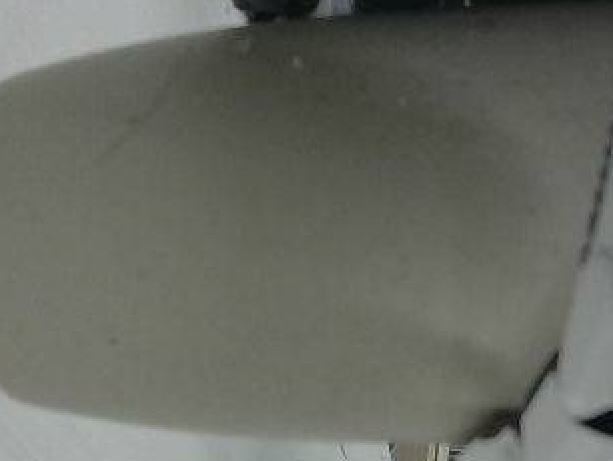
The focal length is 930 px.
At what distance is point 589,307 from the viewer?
10.9cm

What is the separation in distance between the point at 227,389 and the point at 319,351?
0.044 m

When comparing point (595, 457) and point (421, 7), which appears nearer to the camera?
point (595, 457)

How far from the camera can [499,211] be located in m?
0.131

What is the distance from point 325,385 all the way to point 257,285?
0.042 metres

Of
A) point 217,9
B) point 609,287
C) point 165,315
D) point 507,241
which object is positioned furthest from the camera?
point 217,9

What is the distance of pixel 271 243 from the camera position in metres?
0.140

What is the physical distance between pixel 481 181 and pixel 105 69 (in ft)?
0.232

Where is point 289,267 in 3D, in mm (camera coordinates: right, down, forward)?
(-2, 6, 139)

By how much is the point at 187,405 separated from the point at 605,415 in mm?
108

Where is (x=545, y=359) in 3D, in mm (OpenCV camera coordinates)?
(34, 19, 130)

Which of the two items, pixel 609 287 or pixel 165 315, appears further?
pixel 165 315

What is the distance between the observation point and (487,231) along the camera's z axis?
5.18 inches

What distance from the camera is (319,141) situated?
139 mm

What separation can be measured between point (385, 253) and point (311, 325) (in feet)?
0.062

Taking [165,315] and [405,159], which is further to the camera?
[165,315]

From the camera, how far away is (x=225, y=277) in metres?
0.144

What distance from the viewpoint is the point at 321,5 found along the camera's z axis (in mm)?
152

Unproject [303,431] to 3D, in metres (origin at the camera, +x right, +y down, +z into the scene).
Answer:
(-0.001, 0.043, 0.197)

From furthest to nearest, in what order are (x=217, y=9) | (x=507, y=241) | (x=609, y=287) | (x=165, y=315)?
(x=217, y=9)
(x=165, y=315)
(x=507, y=241)
(x=609, y=287)

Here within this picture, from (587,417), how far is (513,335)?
0.066 feet

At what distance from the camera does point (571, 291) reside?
128 millimetres

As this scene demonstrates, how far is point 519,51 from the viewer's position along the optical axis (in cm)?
13.1
